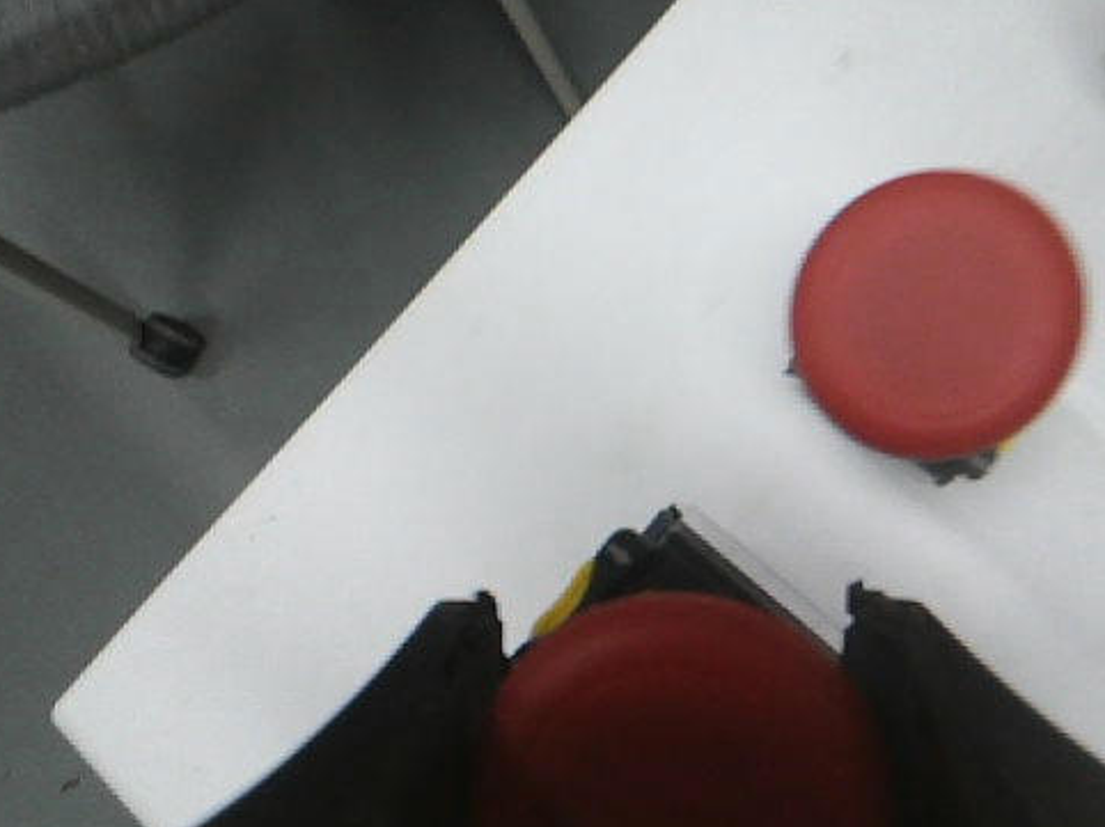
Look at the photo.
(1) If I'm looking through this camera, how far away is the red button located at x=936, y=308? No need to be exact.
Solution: Somewhere near 0.15 meters.
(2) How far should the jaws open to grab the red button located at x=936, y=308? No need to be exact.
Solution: roughly 0.04 meters
